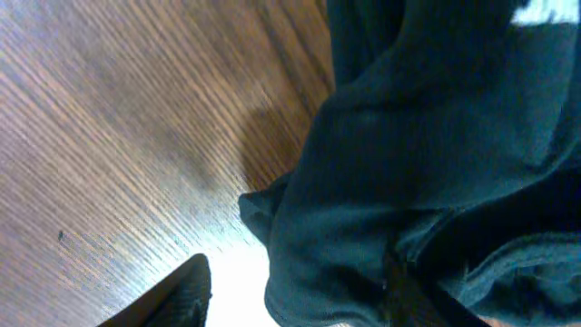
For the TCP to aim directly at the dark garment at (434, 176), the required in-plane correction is 40 millimeters to the right and 34 millimeters up.
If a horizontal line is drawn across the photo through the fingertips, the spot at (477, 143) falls above it.
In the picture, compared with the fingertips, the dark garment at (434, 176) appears higher.
